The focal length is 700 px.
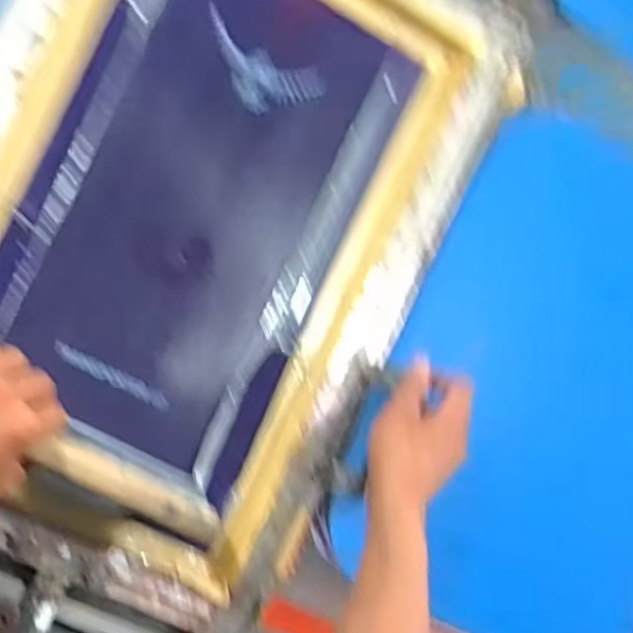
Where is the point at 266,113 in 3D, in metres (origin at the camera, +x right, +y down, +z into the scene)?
(-0.050, -0.165, 0.628)

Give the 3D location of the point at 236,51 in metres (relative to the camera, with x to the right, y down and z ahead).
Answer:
(-0.074, -0.210, 0.614)

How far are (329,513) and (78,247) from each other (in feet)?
1.012

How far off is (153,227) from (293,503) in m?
0.258

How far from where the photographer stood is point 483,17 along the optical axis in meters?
0.690

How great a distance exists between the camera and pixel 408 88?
67.1cm

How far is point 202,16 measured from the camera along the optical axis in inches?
23.99

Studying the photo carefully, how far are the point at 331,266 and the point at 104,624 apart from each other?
35.7cm

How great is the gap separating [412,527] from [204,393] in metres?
0.200

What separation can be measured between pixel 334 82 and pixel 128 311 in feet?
0.850

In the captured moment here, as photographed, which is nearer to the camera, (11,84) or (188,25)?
(11,84)

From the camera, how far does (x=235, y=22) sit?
2.024 feet

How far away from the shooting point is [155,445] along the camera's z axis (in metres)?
0.558

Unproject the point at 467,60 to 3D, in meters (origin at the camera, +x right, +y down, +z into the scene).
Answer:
(0.113, -0.205, 0.672)

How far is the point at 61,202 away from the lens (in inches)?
21.66

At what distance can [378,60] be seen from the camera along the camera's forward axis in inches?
26.00

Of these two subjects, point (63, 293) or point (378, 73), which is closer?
point (63, 293)

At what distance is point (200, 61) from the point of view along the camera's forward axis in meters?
0.606

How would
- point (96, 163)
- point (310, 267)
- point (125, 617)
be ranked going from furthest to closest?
point (310, 267) > point (96, 163) > point (125, 617)

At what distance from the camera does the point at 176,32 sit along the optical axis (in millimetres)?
601

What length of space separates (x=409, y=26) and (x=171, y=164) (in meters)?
0.232

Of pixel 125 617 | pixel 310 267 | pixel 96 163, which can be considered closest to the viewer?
pixel 125 617
